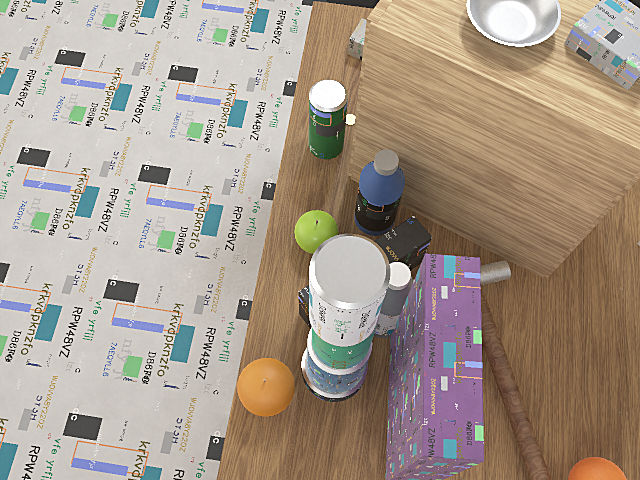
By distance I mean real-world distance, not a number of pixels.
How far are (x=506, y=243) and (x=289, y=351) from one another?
330 millimetres

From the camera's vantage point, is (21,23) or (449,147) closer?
(449,147)

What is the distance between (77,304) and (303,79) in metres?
1.026

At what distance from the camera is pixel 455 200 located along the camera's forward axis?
36.42 inches

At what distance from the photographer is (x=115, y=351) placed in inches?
69.39

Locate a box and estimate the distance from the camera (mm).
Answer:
(437, 373), 615 mm

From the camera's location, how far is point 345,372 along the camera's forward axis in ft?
2.532

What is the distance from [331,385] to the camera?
82.9cm

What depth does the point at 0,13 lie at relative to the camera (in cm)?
218.9

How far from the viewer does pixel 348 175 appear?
1.034 m

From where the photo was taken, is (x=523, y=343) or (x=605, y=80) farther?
(x=523, y=343)

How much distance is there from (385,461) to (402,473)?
0.471 ft

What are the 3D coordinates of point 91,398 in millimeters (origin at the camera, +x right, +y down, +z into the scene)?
(-566, 393, 1714)

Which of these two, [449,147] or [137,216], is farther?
[137,216]

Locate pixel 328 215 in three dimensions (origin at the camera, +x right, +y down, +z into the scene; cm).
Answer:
(1.2, -3.4, 95.5)

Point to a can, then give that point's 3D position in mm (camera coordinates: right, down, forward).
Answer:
(347, 288), at (22, 39, 550)

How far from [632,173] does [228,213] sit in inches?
53.16

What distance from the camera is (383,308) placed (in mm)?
827

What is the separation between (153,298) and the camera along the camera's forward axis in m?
1.821
